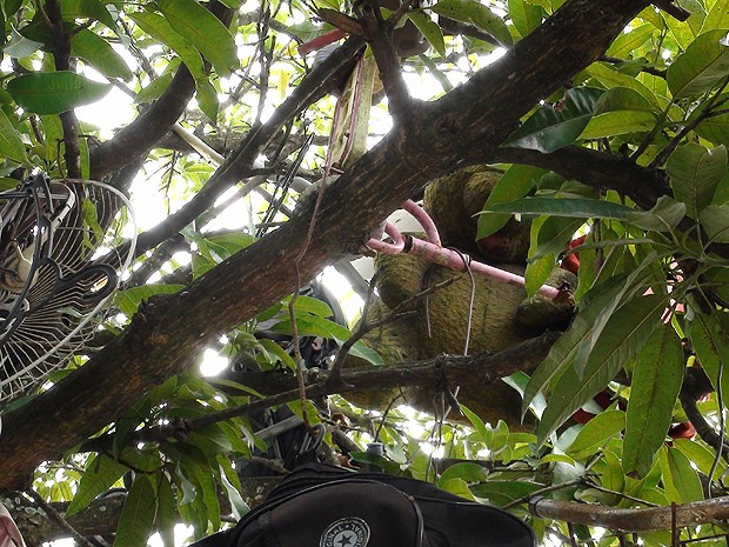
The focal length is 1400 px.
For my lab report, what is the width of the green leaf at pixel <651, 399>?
0.2 ft

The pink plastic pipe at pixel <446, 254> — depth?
8.0 ft

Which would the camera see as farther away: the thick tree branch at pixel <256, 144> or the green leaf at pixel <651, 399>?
the thick tree branch

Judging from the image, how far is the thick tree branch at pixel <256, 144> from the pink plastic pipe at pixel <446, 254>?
1.3 ft

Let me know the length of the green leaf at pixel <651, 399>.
0.6 ft

